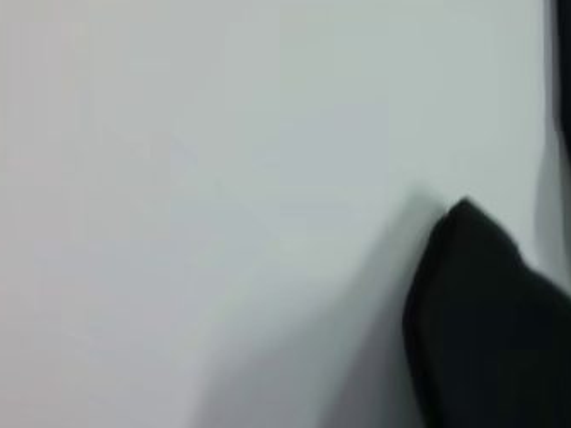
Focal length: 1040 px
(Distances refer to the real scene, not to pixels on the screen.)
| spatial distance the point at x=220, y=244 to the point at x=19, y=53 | 6.0 centimetres. |
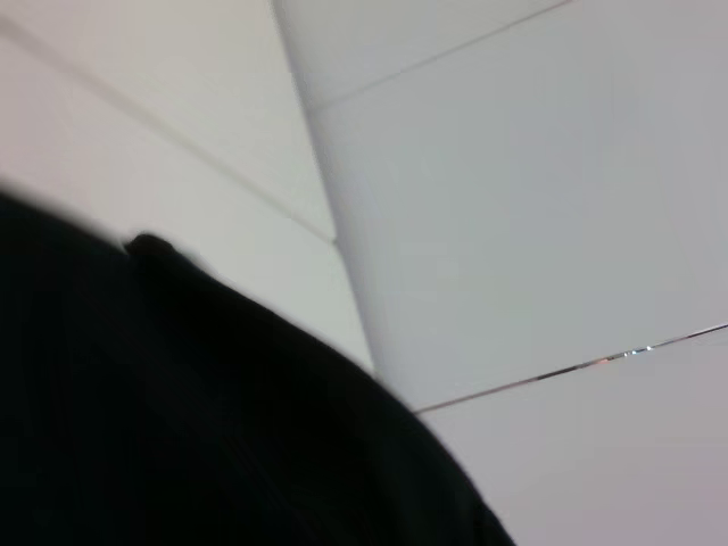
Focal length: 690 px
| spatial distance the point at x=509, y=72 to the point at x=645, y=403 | 36.3 centimetres. |
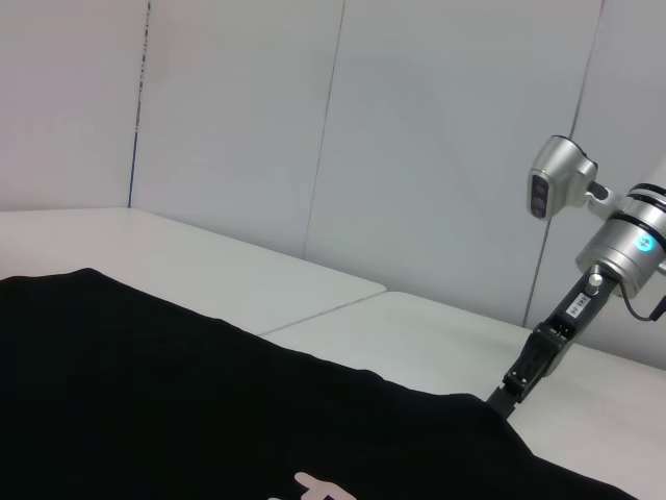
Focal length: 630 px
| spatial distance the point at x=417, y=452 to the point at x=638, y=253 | 25.2 centimetres. |
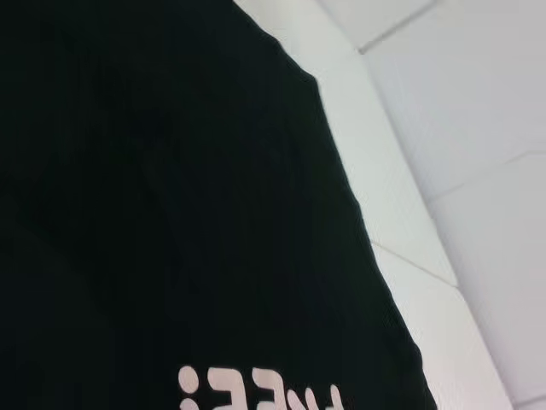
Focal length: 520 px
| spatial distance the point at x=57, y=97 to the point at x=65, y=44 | 4.7 centimetres. |
